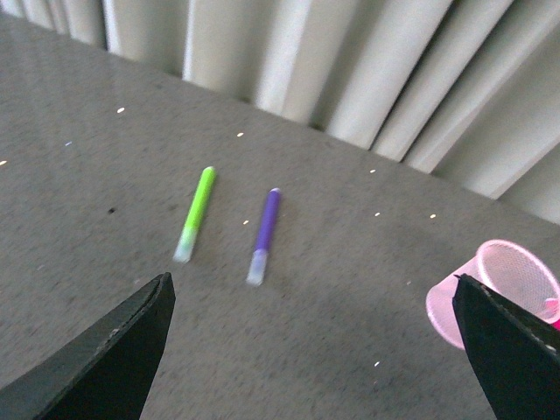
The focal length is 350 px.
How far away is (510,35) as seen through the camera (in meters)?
0.42

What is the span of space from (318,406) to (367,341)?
0.09 m

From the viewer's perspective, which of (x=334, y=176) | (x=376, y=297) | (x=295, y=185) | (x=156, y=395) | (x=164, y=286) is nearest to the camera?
(x=164, y=286)

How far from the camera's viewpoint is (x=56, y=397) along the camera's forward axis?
0.187ft

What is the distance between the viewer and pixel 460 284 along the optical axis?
9.9 centimetres

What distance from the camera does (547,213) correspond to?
59.9cm

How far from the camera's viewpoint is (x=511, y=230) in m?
0.54

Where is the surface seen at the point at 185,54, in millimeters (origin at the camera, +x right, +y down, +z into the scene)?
(-147, -250, 541)

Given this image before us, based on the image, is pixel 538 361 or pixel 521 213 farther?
pixel 521 213

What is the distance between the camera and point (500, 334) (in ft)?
0.27

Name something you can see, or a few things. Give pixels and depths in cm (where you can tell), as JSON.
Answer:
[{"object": "green marker", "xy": [195, 213], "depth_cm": 38.7}, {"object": "pink cup", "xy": [499, 288]}, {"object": "purple pen", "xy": [265, 234], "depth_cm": 39.8}]

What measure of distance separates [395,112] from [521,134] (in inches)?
7.45

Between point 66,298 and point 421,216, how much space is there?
1.474 feet

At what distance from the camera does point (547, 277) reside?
1.135 ft

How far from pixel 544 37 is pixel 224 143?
0.41m

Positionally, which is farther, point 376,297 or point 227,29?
point 227,29

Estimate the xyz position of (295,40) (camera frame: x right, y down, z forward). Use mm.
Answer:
(21, -242, 482)

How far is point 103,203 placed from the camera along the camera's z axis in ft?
1.24
